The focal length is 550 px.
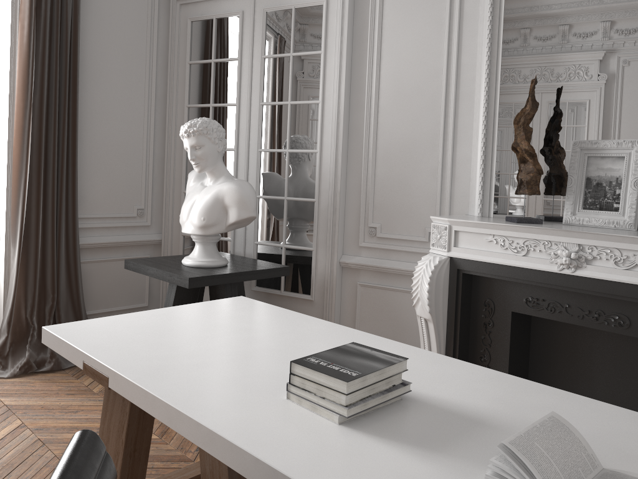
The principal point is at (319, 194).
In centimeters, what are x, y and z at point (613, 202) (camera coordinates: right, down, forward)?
(142, 4, 266)

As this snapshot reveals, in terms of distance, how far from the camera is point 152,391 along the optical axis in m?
1.44

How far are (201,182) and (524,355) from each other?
216 cm

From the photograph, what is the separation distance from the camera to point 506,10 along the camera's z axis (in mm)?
3103

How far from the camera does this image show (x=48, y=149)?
12.2ft

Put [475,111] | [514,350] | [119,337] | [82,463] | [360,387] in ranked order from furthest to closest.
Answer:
1. [475,111]
2. [514,350]
3. [119,337]
4. [360,387]
5. [82,463]

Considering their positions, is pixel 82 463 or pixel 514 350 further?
pixel 514 350

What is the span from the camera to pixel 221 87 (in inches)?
162

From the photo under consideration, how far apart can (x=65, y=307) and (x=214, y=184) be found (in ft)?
4.76

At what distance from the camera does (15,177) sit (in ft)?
11.8

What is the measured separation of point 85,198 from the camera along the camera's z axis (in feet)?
13.2

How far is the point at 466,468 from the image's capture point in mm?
1120

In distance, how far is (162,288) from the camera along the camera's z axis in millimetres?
4391

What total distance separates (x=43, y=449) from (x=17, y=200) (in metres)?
1.69

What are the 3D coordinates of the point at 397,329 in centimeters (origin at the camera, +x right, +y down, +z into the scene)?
(50, 86, 352)

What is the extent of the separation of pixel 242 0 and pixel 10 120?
1.78 metres

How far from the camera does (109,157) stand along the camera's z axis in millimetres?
4139

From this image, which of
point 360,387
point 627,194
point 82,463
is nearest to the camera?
point 82,463

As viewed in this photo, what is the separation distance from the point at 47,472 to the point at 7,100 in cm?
239

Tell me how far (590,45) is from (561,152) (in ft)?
1.82

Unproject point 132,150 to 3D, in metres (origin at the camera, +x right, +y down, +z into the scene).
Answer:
(-1.45, -0.34, 4.27)

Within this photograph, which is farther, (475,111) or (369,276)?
(369,276)

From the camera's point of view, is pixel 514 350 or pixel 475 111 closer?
pixel 514 350
